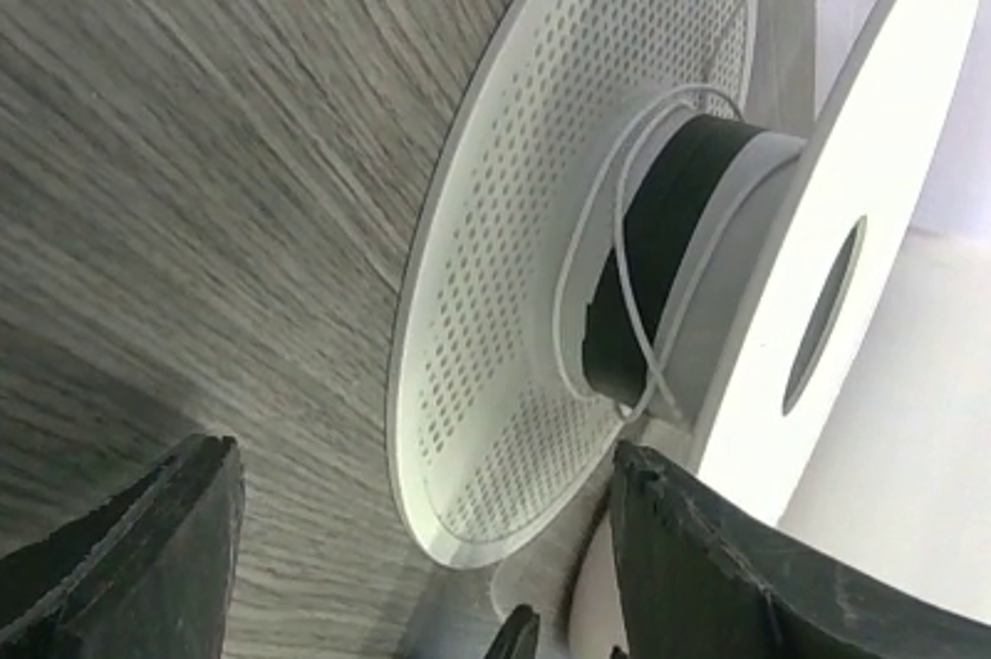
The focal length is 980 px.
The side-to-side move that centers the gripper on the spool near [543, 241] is 3 cm right.
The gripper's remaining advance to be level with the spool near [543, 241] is 9 cm.
